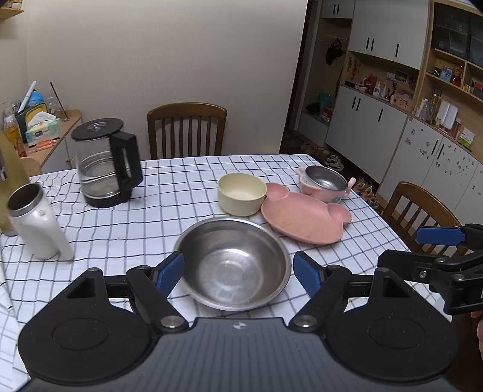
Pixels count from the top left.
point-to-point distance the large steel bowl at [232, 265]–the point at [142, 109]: 106.5 centimeters
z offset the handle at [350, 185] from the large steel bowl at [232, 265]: 17.5 centimeters
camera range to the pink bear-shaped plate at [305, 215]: 53.2 centimeters
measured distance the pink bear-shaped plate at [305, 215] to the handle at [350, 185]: 17.3 centimeters
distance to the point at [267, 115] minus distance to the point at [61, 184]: 89.0 centimeters
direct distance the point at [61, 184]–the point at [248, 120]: 113.6 centimeters
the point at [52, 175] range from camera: 52.9 centimeters
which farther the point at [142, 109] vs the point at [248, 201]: the point at [142, 109]
